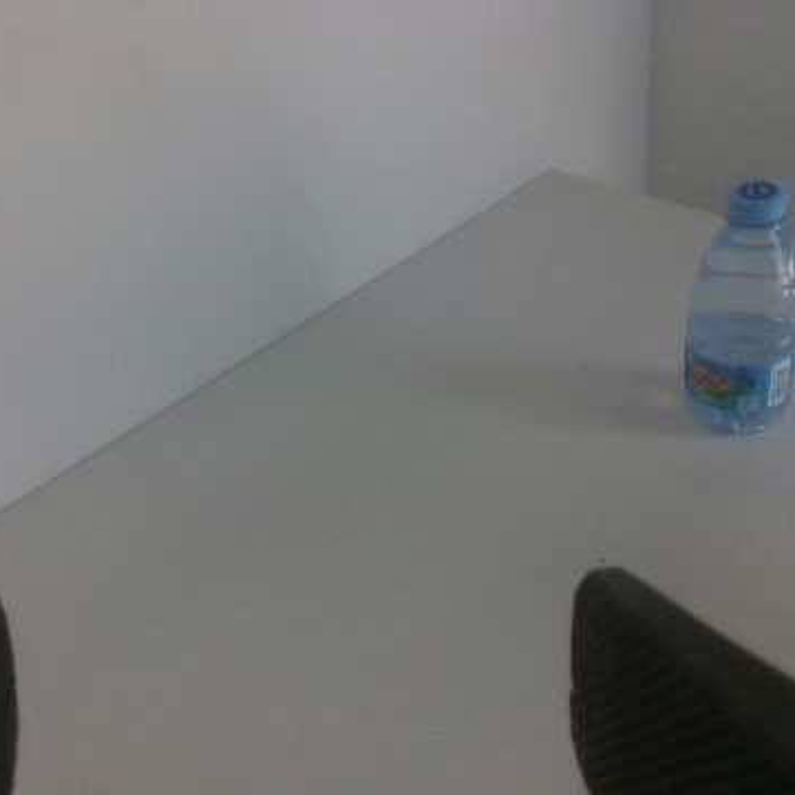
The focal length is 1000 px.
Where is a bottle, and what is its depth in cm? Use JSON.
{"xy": [743, 314], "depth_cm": 59.2}
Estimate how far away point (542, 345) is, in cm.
75.4
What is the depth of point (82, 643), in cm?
62.9
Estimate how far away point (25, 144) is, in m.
0.62
